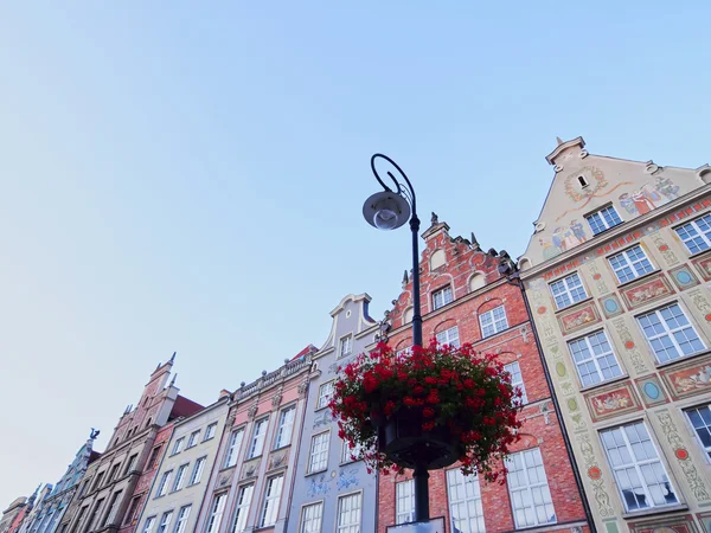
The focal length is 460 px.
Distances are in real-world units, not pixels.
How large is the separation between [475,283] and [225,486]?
596 inches

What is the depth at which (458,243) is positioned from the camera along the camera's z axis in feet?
66.9

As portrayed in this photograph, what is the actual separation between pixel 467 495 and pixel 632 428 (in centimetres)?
483

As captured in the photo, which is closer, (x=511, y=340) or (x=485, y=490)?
(x=485, y=490)

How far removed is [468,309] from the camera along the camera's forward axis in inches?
694

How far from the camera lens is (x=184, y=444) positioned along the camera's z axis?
27.8 metres

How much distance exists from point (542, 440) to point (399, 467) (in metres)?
8.10

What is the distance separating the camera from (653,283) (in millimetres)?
13312

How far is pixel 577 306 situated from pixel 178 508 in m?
21.4

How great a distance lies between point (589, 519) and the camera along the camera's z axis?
35.1 ft

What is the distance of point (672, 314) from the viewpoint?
494 inches

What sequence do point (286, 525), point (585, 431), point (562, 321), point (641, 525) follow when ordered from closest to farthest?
point (641, 525)
point (585, 431)
point (562, 321)
point (286, 525)

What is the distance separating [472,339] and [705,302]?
6.91m

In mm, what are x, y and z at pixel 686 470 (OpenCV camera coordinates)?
(7210, 4450, 10094)

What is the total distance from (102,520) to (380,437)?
101 ft

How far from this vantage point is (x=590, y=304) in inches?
561

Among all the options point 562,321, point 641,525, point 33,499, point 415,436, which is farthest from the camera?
point 33,499

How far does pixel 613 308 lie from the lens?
44.9ft

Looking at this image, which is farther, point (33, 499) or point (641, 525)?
point (33, 499)

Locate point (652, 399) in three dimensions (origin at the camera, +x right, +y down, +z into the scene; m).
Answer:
(7.36, 3.31, 11.50)

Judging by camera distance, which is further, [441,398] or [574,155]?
[574,155]

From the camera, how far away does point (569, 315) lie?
47.7ft

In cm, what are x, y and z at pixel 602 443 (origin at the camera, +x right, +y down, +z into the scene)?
(627, 450, 1177)
